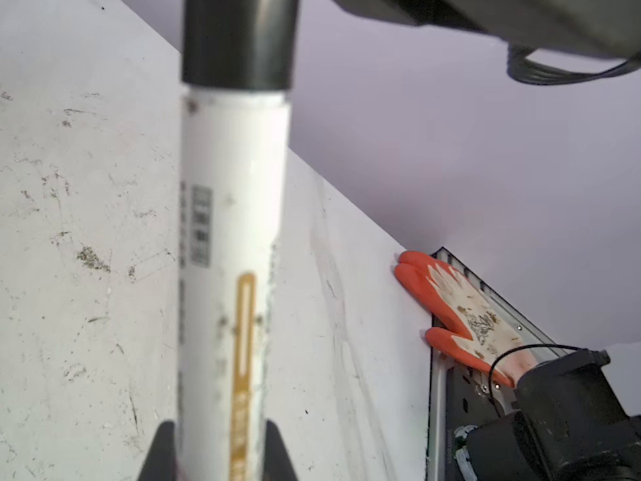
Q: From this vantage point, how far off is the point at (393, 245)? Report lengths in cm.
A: 63.1 cm.
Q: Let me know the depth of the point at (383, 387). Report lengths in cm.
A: 46.0 cm.
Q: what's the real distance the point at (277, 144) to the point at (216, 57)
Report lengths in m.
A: 0.010 m.
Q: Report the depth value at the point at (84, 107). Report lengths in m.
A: 0.395 m.
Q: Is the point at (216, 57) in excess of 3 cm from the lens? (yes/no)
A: Yes.
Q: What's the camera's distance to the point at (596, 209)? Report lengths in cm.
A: 65.8 cm.
